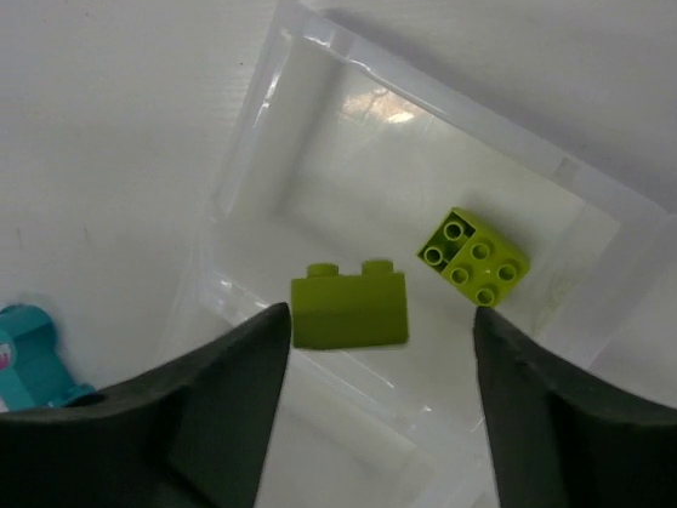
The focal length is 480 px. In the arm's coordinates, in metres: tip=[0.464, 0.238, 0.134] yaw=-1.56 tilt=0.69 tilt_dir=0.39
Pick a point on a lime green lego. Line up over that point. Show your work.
Lime green lego: at (465, 250)
Spot straight below the gripper: (380, 315)
Gap right in the image ≈ 0.011 m
Gap up in the image ≈ 0.002 m
Image right, in the arm's axes = (cos(yaw), sin(yaw)) = (cos(-1.56), sin(-1.56)) = (0.011, -1.000)
Image up, in the arm's axes = (-sin(yaw), cos(yaw)) = (1.000, 0.011)
Move = gap right × image right + gap up × image up = 0.011 × (0.011, -1.000) + 0.002 × (1.000, 0.011) = (0.002, -0.011) m
Target = tip + move = (0.464, 0.238) + (0.002, -0.011) = (0.466, 0.227) m
Distance to move = √(0.002² + (-0.011)²) = 0.011 m
Already lined up (within 0.02 m)? 0.011 < 0.02, so yes
